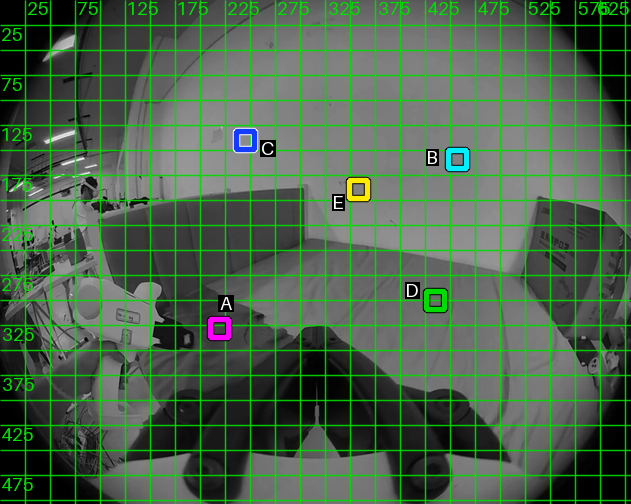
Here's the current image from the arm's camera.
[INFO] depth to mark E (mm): 1064
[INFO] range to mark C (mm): 1362
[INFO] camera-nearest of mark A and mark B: mark A
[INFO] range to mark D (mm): 553
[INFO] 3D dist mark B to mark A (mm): 1273
